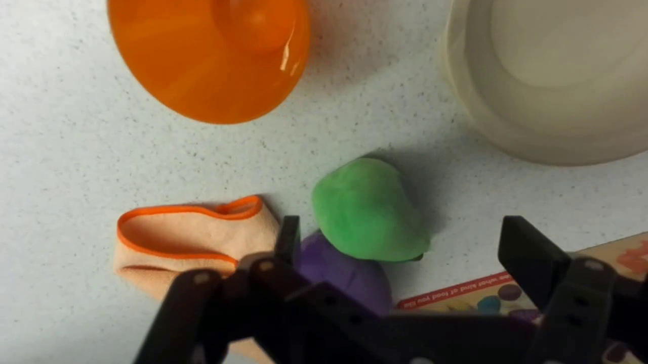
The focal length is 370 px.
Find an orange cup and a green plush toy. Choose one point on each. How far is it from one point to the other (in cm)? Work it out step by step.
Orange cup: at (210, 60), depth ~ 19.9 cm
Green plush toy: at (370, 210), depth ~ 21.4 cm
Difference in the image plane ~ 11.9 cm
Depth difference = 21.4 - 19.9 = 1.5 cm
Total distance = sqrt(difference in the image plane**2 + depth difference**2) = sqrt(11.9**2 + 1.5**2) = 12.0 cm
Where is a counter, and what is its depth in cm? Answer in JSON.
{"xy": [91, 167], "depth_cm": 26.9}
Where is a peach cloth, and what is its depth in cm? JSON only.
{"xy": [197, 235], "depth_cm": 28.9}
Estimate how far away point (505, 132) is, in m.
0.199
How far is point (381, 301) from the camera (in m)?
0.255
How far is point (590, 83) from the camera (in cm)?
21.7
